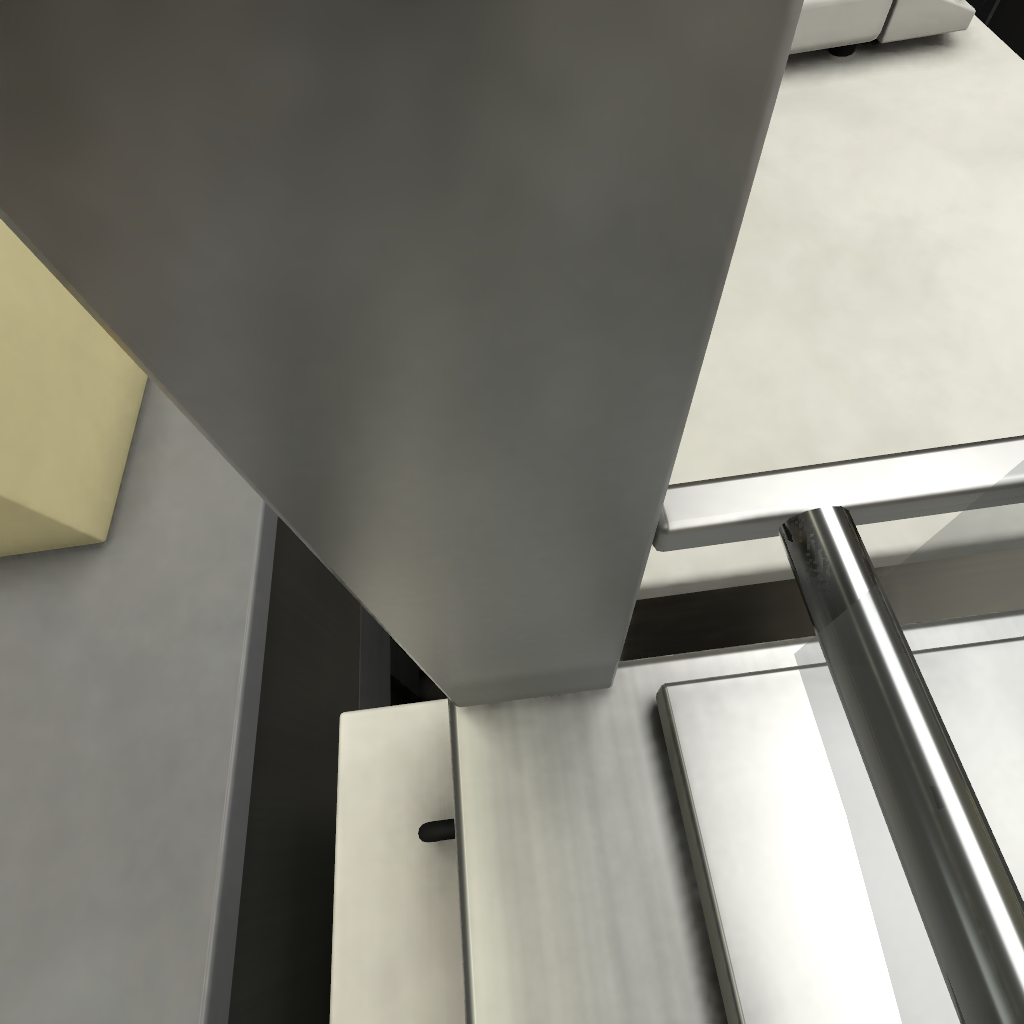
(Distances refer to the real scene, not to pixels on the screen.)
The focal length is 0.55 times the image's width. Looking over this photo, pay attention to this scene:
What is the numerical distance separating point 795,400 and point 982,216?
1.018 feet

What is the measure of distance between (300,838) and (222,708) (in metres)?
0.205

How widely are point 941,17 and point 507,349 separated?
969mm

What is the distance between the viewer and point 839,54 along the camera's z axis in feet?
2.391

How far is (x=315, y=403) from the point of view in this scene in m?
0.092

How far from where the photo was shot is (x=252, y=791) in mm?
465

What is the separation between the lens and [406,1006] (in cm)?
32.1

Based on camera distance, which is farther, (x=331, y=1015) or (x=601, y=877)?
(x=331, y=1015)

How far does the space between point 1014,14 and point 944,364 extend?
1152 millimetres

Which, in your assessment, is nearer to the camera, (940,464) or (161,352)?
(161,352)

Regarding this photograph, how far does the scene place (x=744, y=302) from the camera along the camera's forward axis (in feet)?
1.798

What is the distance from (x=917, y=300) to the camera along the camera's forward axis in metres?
0.530

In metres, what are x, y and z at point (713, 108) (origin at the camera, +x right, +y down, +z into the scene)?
(0.021, -0.041, 0.060)

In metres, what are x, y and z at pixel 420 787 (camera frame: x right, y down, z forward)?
(-0.059, 0.176, 0.373)

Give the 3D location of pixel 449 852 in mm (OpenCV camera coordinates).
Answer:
(-38, 207, 355)

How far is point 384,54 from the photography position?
5.3 cm

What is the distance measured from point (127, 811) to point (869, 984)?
0.420 metres

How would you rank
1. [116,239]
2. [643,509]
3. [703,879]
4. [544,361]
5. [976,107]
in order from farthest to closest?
[976,107] > [703,879] > [643,509] > [544,361] > [116,239]

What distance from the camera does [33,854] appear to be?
0.375m

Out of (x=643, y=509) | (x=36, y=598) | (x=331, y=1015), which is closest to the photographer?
(x=643, y=509)

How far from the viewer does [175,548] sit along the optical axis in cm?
47.5

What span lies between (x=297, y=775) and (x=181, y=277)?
0.574m

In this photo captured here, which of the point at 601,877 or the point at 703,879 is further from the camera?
the point at 601,877
